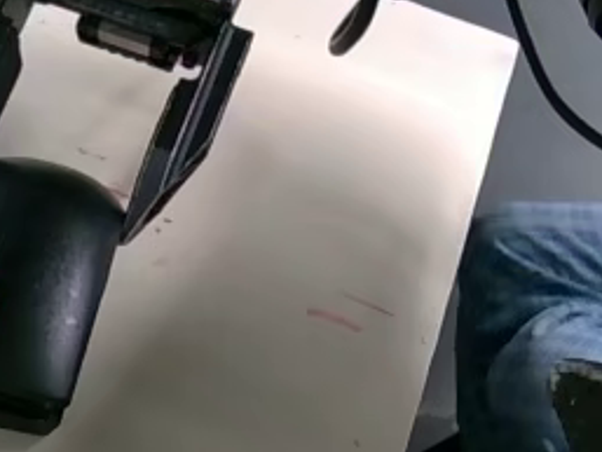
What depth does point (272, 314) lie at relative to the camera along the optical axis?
0.325 m

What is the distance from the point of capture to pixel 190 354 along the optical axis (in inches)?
11.37

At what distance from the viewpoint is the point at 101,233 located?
28.3 centimetres

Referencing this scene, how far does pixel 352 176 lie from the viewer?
0.447m

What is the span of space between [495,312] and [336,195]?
0.659 metres

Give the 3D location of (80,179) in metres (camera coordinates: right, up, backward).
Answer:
(-0.071, 0.015, -0.292)

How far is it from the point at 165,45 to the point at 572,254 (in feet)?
2.552

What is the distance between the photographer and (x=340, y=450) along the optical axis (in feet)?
0.897

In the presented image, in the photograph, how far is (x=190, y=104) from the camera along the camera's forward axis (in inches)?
12.26

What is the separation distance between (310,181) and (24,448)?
226 mm

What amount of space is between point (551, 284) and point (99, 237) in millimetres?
812

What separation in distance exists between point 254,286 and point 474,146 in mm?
232

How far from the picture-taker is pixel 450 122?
551 millimetres

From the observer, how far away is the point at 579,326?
975mm

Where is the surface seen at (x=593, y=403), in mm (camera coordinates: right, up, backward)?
(30, -19, -99)

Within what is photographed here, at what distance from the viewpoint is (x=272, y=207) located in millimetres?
393

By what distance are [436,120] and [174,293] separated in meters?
0.277

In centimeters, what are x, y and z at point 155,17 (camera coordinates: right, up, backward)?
(-5.1, 7.2, -32.2)
